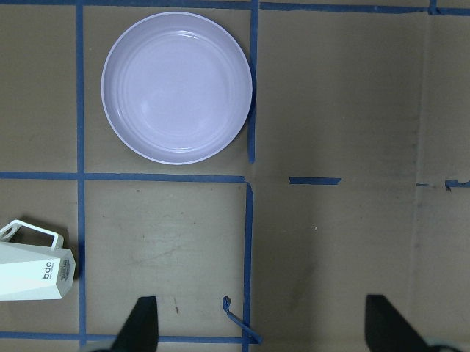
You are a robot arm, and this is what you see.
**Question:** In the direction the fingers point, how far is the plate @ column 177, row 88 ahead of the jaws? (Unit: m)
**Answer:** 0.329m.

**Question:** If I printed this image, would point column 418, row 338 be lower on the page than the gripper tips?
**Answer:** Yes.

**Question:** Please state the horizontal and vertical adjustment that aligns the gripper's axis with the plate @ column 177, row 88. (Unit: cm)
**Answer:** 9.8cm to the left, then 14.5cm up.

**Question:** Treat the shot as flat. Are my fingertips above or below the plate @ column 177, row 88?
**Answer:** Below.

